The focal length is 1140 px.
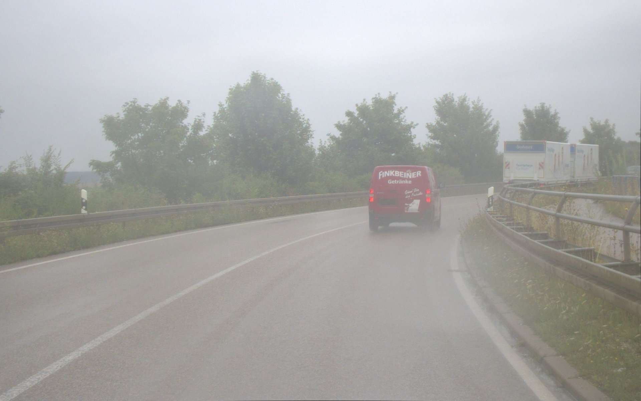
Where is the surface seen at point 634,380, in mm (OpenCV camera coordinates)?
(2069, 1195, 7489)

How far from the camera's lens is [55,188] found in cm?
3657

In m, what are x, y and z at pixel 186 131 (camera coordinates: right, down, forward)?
(-4.99, -2.44, 43.11)

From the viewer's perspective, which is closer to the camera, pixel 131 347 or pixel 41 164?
pixel 131 347

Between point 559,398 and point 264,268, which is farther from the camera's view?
point 264,268

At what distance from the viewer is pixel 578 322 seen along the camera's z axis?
10.1 metres

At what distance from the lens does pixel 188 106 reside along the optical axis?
144 ft

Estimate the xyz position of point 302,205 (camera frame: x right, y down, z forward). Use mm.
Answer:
(-672, 362, 49681)

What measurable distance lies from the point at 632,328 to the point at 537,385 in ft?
5.38

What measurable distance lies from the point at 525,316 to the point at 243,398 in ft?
15.6

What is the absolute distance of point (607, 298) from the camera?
9.99 metres

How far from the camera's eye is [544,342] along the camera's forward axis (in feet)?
33.7

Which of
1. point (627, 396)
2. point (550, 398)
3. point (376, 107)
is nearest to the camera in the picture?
point (627, 396)

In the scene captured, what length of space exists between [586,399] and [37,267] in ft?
43.3

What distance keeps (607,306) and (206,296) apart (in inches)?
227

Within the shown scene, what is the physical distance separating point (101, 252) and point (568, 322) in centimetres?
1455

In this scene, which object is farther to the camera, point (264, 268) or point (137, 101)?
point (137, 101)

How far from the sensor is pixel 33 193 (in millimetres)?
34534

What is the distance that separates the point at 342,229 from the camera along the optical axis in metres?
33.2

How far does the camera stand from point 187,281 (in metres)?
16.9

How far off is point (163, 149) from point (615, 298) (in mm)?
34469

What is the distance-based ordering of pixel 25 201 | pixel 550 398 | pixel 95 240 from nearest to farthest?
pixel 550 398
pixel 95 240
pixel 25 201

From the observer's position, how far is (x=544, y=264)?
44.7 feet
